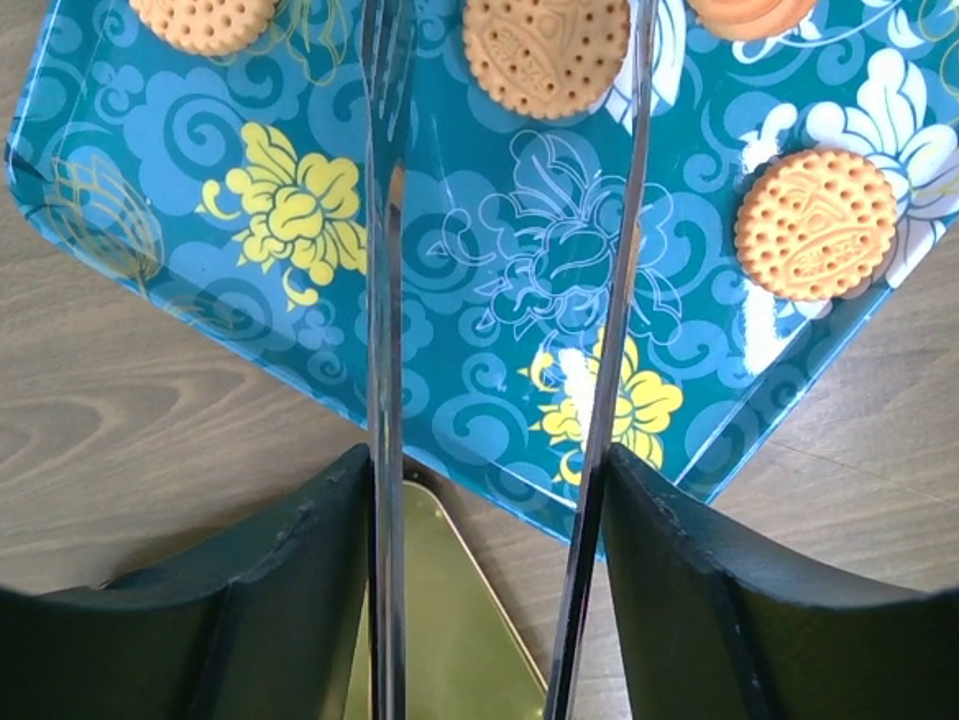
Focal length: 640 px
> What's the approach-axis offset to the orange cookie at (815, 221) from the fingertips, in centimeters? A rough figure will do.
Approx. 8cm
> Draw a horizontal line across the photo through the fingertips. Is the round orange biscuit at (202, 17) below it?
No
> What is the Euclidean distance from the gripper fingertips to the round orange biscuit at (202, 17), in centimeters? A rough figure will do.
Approx. 16cm
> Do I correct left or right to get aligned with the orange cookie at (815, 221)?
Right
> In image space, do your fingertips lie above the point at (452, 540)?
Yes
